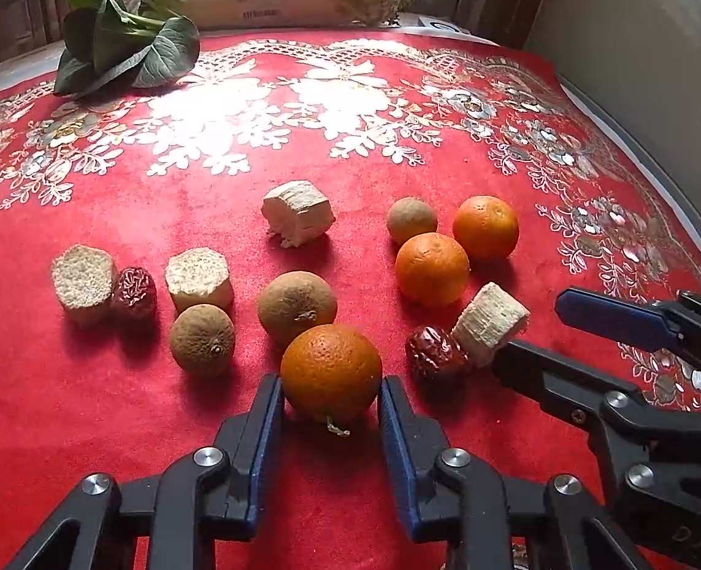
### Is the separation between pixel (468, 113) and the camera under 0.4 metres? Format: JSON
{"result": true}

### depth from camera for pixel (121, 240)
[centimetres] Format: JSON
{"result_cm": 15.8}

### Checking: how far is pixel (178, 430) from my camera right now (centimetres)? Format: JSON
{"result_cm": 11.6}

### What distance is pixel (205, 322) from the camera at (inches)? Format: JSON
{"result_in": 4.7}

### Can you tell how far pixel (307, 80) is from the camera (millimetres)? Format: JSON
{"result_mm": 271}

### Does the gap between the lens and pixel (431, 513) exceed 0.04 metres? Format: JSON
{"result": true}

